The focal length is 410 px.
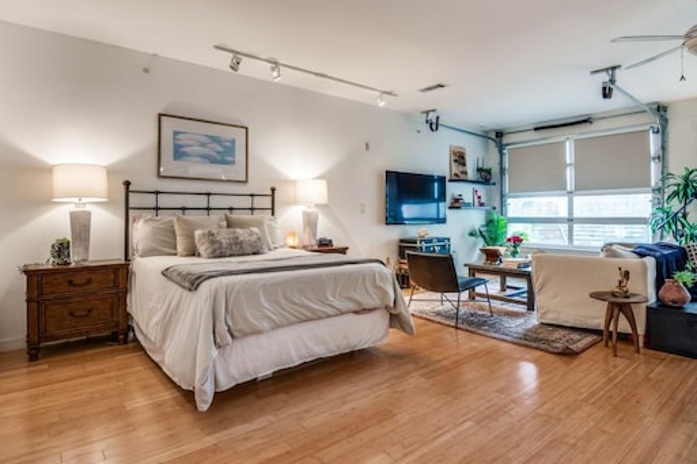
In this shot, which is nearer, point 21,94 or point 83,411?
point 83,411

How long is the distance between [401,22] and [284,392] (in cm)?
295

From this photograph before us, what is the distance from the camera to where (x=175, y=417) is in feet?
7.83

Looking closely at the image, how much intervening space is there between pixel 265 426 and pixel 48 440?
1.06m

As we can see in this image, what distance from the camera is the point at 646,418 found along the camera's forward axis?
2188 mm

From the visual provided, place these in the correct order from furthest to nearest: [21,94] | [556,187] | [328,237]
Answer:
[556,187]
[328,237]
[21,94]

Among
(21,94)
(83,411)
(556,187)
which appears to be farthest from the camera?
(556,187)

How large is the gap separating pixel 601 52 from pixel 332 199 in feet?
11.3

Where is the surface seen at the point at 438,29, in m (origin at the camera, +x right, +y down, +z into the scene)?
(0.78, -1.75, 3.43)

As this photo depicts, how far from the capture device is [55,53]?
11.8 ft

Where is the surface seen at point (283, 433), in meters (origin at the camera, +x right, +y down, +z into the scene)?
(-0.33, 1.03, 2.18)

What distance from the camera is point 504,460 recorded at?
1.87m

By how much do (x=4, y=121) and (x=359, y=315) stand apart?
129 inches

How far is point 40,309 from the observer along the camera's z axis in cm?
326

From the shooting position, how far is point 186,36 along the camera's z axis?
363 cm

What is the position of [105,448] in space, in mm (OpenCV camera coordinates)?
(-1158, 1031, 2083)

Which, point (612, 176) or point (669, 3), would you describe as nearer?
point (669, 3)

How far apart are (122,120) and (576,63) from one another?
4.62m

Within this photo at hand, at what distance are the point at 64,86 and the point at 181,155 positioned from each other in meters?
1.09

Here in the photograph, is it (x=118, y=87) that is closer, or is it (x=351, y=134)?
(x=118, y=87)

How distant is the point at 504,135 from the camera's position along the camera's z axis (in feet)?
24.9

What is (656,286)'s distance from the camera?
348 cm

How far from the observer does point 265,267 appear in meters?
2.84
